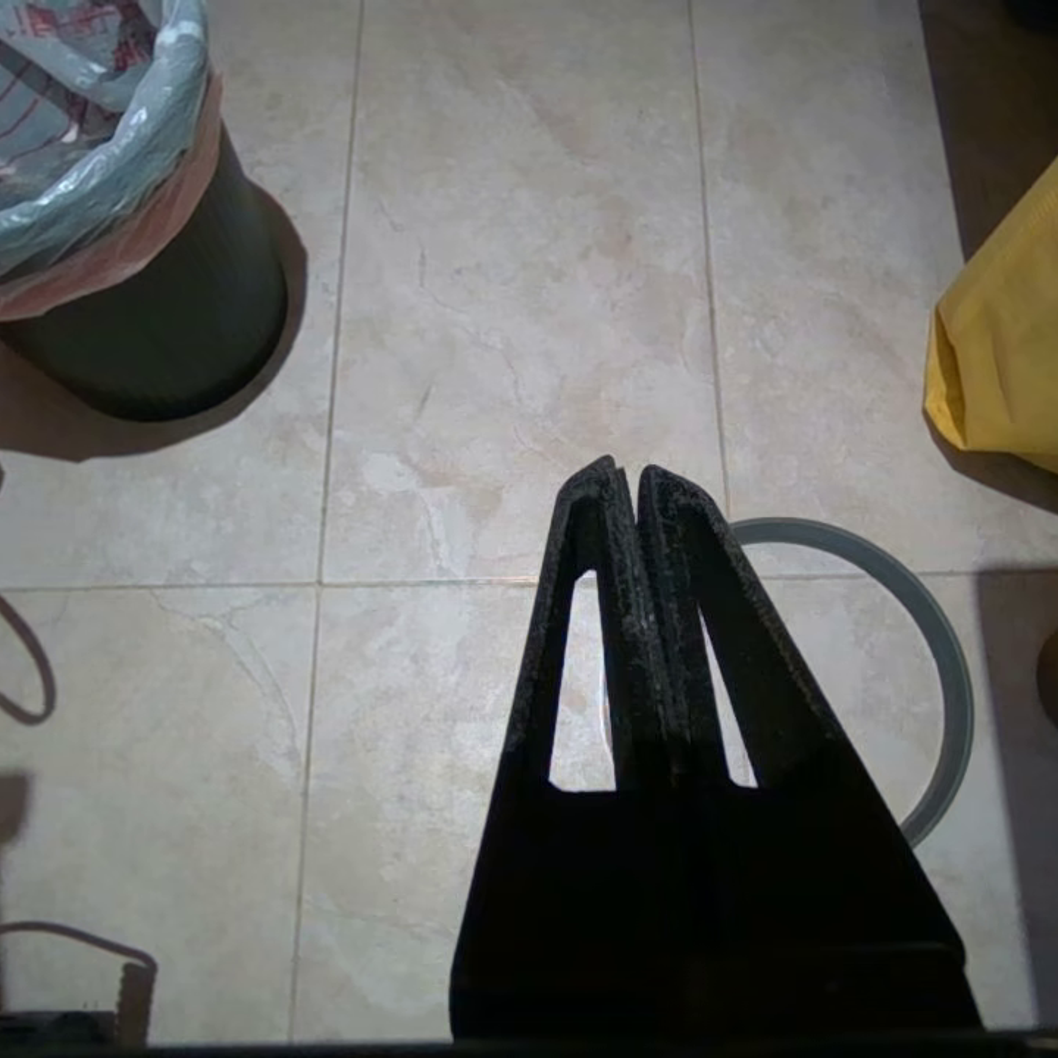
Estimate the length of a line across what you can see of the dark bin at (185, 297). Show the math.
True size ≈ 18.5 cm
Edges: (72, 391), (269, 229)
Size in the image = √((269 − 72)² + (391 − 229)²) = 255 px
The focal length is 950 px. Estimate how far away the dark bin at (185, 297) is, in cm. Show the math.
Distance from the camera = focal length × true size / size in the image = 950 × 18.5 / 255 = 68.9 cm
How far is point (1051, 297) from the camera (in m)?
0.58
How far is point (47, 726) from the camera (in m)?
0.68
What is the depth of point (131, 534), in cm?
71.6
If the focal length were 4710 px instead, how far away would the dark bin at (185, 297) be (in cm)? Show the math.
Distance from the camera = focal length × true size / size in the image = 4710 × 18.5 / 255 = 341.7 cm
